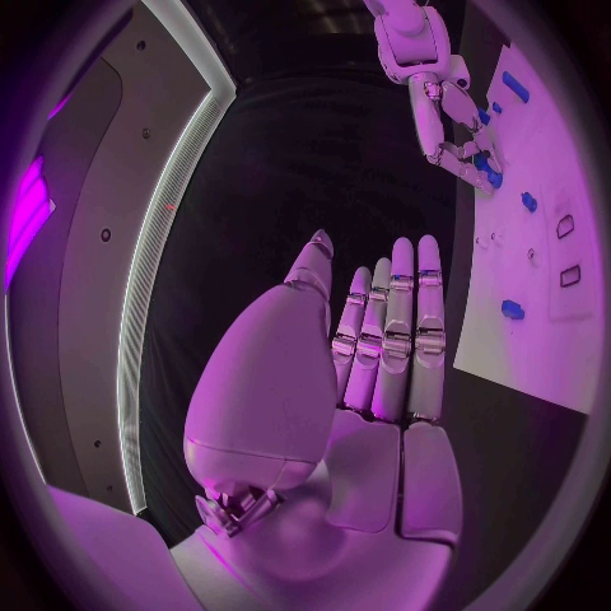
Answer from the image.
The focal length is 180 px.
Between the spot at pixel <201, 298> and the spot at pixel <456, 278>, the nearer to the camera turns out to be the spot at pixel <456, 278>.
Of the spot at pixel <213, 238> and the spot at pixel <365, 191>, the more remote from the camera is the spot at pixel <213, 238>.
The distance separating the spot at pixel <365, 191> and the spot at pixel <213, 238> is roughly 74.5 cm.
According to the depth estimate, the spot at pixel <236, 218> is 75.6 cm from the camera.
